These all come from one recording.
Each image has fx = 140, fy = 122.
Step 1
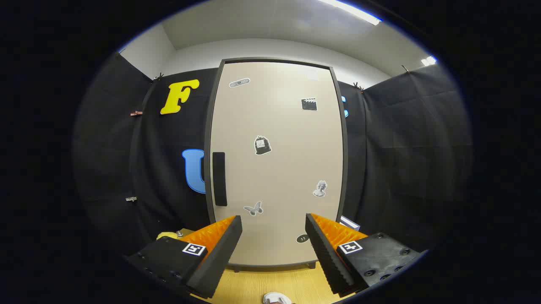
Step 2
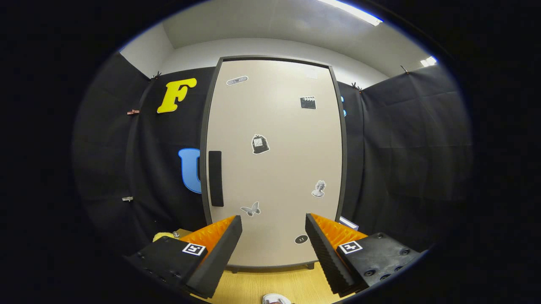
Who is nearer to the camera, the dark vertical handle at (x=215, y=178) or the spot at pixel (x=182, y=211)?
dark vertical handle at (x=215, y=178)
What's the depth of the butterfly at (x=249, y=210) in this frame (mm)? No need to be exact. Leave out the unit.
302
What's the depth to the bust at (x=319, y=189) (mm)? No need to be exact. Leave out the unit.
325
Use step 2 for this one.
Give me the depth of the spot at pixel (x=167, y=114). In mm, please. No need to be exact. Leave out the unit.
693
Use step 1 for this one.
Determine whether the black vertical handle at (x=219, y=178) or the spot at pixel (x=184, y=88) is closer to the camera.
black vertical handle at (x=219, y=178)
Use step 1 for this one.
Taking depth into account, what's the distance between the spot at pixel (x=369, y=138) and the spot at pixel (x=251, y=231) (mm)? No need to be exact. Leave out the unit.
1052
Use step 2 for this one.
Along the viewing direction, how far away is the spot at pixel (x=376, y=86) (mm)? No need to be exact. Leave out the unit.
755
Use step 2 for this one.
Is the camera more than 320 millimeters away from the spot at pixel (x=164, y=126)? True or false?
true
